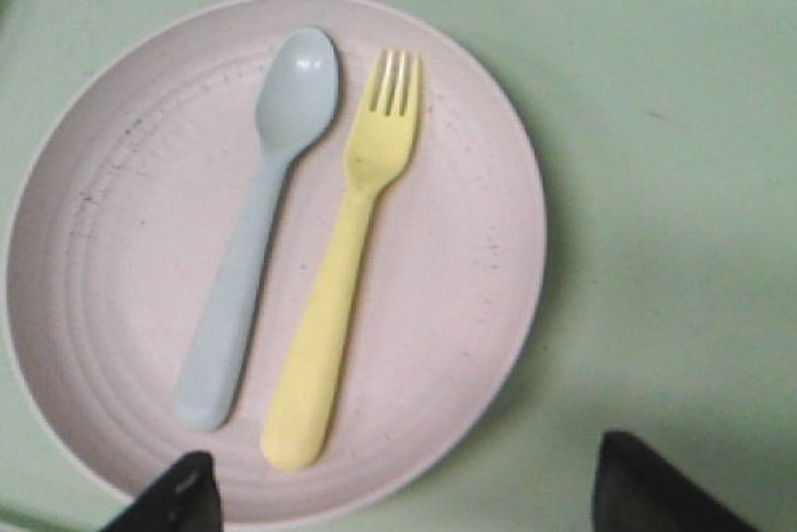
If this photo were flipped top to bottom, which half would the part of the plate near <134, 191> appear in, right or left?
Left.

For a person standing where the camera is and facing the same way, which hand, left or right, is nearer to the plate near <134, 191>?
Left.

